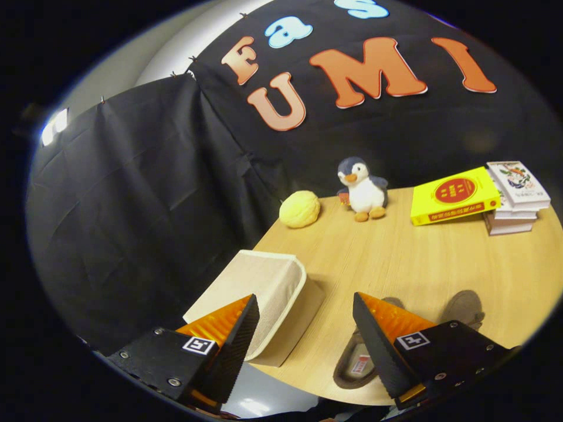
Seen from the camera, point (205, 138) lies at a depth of 107 cm.
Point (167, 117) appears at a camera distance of 90 cm.
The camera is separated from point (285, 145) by 95 cm.
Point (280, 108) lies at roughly 80 cm from the camera.
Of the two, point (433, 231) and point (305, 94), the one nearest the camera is point (433, 231).
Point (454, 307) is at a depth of 18 cm.
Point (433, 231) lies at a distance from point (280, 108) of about 85 cm.
